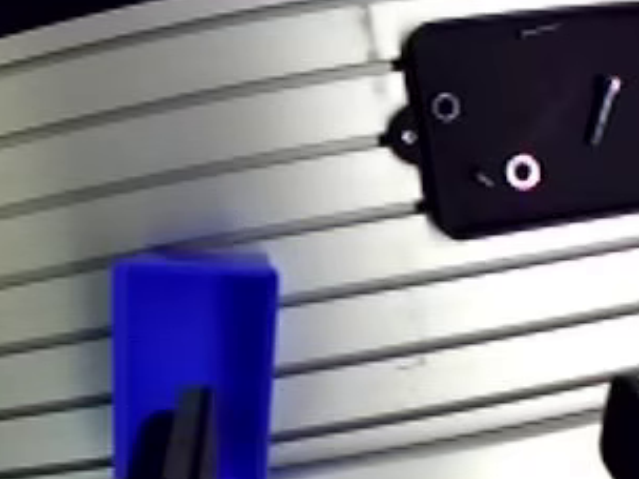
quick q: the point at (87, 408) under 50 in from the cam?
[A] Yes [B] No
Answer:
A
What's the camera's distance to the point at (80, 414)?
[A] 51.4 in [B] 14.9 in [C] 34.1 in [D] 22.5 in
Answer:
D
Estimate the distance from the camera to the point at (377, 269).
[A] 22.3 in [B] 11.1 in
Answer:
A
Has the point at (413, 49) got more than 9 in of space between it and the camera?
[A] Yes [B] No
Answer:
A
how far is the point at (377, 269) from the point at (192, 335) in real life
[A] 9.9 in [B] 5.4 in [C] 1.6 in [D] 3.0 in
Answer:
B
From where this photo was taken, how far away is the point at (440, 393)?
[A] 43.1 in [B] 22.9 in [C] 12.1 in [D] 6.5 in
Answer:
B
how far is the point at (440, 393) from the point at (146, 375) in real life
[A] 8.4 in [B] 2.9 in [C] 1.7 in [D] 4.9 in
Answer:
A
Distance from camera to the point at (192, 335): does it exceed 15 in?
[A] Yes [B] No
Answer:
A
